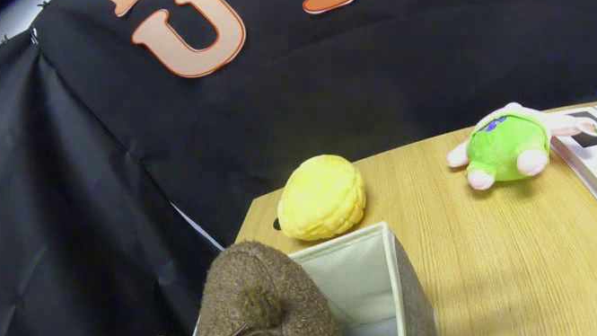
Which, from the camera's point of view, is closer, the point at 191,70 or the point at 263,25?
the point at 263,25

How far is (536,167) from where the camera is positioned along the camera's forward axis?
28.1 cm

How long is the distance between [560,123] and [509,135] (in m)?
0.097

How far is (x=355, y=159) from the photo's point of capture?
75.8cm

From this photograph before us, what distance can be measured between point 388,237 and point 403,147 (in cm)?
47.4

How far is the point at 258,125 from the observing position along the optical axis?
2.513 feet

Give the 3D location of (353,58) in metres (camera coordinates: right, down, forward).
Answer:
(0.113, -0.294, 0.622)

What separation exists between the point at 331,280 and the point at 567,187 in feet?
1.244

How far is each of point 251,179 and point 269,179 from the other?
0.183 feet

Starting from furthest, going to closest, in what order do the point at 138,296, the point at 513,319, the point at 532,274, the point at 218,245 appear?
the point at 218,245 → the point at 138,296 → the point at 532,274 → the point at 513,319

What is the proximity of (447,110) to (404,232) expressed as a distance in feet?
1.312

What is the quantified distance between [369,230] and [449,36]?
1.912 ft

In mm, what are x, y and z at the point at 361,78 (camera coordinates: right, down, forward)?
(135, -245, 643)

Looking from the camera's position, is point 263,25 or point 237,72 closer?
point 263,25

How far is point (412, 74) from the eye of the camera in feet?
1.998

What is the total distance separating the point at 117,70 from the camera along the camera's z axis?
2.364 feet

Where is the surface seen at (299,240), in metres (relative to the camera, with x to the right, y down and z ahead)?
(0.001, 0.150, 0.521)

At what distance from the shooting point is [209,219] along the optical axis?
3.081ft

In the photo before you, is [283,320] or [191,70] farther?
[191,70]

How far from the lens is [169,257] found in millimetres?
751

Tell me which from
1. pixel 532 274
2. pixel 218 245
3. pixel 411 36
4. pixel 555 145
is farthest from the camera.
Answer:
pixel 218 245

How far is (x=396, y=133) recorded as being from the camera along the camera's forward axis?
27.33 inches

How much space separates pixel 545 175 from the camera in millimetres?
341
